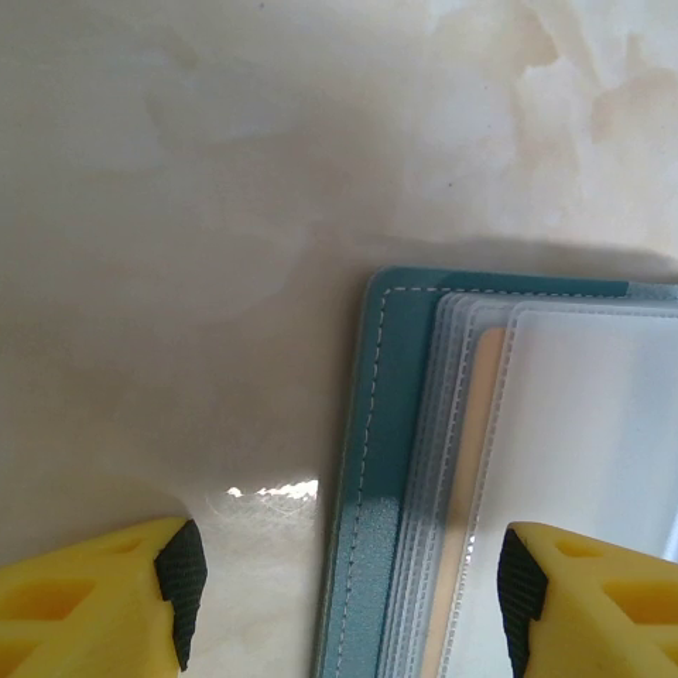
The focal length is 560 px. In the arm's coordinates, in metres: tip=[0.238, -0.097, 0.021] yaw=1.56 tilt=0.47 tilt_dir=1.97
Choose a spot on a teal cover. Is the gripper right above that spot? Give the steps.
Teal cover: at (403, 295)
Where the gripper would land: (336, 528)
Offset right in the picture ≈ 0.011 m
Offset up in the picture ≈ 0.041 m
Picture right, in the arm's axes = (cos(yaw), sin(yaw)) = (cos(1.56), sin(1.56)) = (0.011, 1.000)
Picture up, in the arm's axes = (-sin(yaw), cos(yaw)) = (-1.000, 0.011)
Move = offset right × picture right + offset up × picture up = 0.011 × (0.011, 1.000) + 0.041 × (-1.000, 0.011) = (-0.041, 0.011) m
Goal = tip + move = (0.238, -0.097) + (-0.041, 0.011) = (0.197, -0.086) m
Length of the move = √((-0.041)² + 0.011²) = 0.042 m
Lined up (within 0.02 m)? 0.042 ≥ 0.02, so no
